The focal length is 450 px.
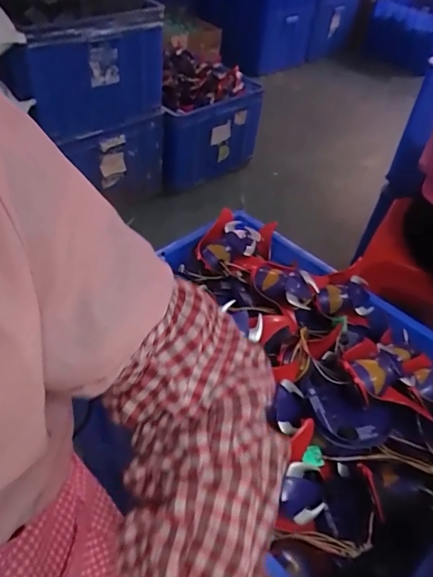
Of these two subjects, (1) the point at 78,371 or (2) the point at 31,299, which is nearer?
(2) the point at 31,299

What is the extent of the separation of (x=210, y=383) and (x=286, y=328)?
31.9cm

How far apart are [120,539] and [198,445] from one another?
0.221 ft

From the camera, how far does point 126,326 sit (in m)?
0.249

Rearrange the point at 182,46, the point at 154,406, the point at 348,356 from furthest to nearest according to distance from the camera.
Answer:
the point at 182,46
the point at 348,356
the point at 154,406

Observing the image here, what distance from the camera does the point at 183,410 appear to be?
265 mm

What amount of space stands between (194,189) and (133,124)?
1.062 ft

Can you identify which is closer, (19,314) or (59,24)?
(19,314)

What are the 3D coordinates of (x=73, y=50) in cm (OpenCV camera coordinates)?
(-39.5, -66.0, 121.3)

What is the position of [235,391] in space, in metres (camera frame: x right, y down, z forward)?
(0.012, 0.064, 0.288)

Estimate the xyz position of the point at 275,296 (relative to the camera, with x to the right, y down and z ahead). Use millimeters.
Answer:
(81, 10, 620)

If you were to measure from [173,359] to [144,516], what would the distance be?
89 mm

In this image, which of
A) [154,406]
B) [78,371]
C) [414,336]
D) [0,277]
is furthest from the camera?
[414,336]

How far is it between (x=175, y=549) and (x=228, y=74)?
165.1cm

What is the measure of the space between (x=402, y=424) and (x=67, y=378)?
43.5cm

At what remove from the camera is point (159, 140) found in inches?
60.77

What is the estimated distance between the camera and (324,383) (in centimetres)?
55.5

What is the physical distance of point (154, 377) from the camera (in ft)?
0.871

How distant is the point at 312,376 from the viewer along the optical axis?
21.99 inches

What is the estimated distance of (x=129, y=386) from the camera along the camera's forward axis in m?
0.271

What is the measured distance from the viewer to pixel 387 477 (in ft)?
1.673

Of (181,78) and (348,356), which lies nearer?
(348,356)

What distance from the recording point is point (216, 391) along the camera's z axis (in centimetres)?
28.2
